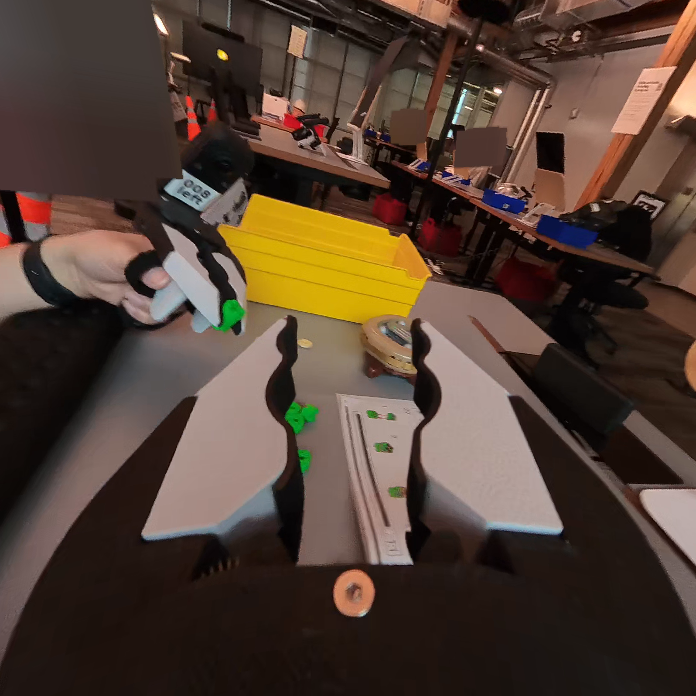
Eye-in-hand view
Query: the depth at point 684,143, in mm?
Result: The depth is 4752 millimeters.
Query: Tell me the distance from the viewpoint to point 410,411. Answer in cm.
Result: Its depth is about 38.5 centimeters.
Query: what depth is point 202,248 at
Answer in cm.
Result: Depth: 31.9 centimeters.
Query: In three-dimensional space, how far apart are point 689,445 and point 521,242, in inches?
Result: They're about 59.7 inches apart.
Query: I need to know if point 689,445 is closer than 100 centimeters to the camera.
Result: no
